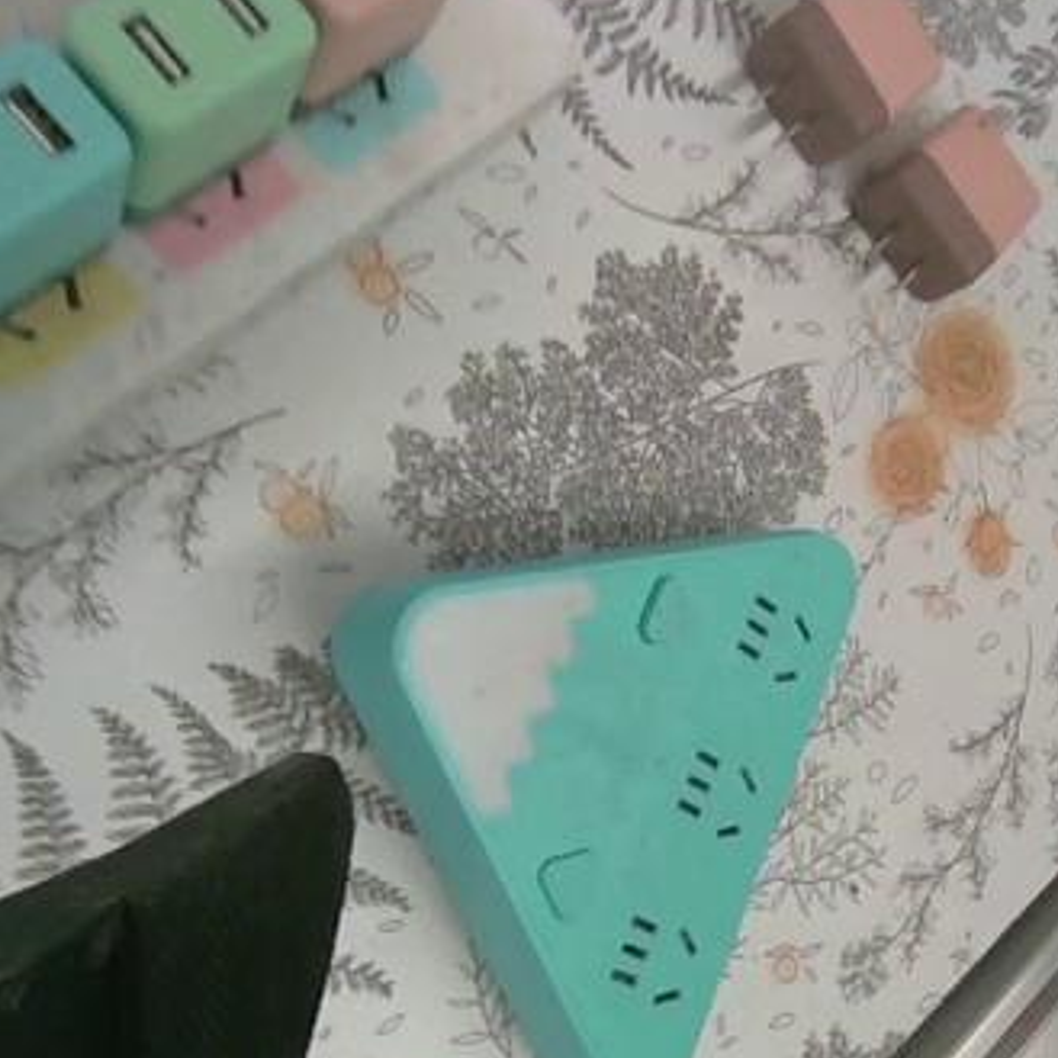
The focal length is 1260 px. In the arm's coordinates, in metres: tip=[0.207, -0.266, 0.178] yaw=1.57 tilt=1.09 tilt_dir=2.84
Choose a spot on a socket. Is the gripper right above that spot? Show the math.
Socket: pixel (593, 721)
Where the gripper would land: (395, 794)
Offset right in the image ≈ 0.040 m
Offset up in the image ≈ 0.017 m
Image right, in the arm's axes = (cos(yaw), sin(yaw)) = (cos(1.57), sin(1.57)) = (0.001, 1.000)
Image up, in the arm's axes = (-sin(yaw), cos(yaw)) = (-1.000, 0.001)
Move = offset right * image right + offset up * image up = 0.040 * (0.001, 1.000) + 0.017 * (-1.000, 0.001) = (-0.017, 0.040) m
New position = tip + move = (0.207, -0.266) + (-0.017, 0.040) = (0.190, -0.226) m
Distance to move = sqrt((-0.017)^2 + 0.040^2) = 0.043 m
Lined up (within 0.02 m)? 0.043 >= 0.02, so no
